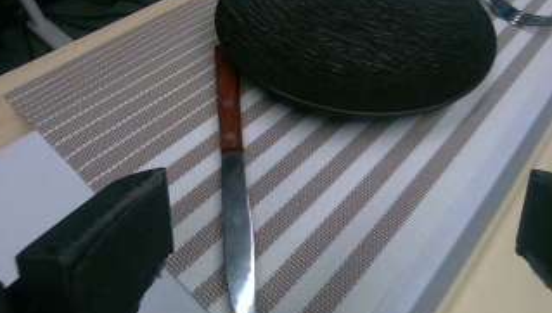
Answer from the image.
The striped mat at (359, 185) — depth, in centimetres? No need to be exact. Just the number. Not visible? Then just say "N/A". Answer: 22
Would you say pixel (341, 277) or pixel (324, 56) is farther from the camera? Answer: pixel (324, 56)
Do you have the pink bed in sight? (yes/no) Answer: no
Where in the image can you see a knife? Not visible? Then just say "N/A". Answer: (234, 203)
Where in the image do you see a plate, and how far from the camera (in centimetres)? Not visible? Then just say "N/A". Answer: (355, 25), 29 cm
I'd like the distance from the camera to pixel (516, 30). (Unit: centimetres) No need to be exact. Just the number. Answer: 30
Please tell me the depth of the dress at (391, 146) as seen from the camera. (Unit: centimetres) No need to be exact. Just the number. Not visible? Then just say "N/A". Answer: N/A
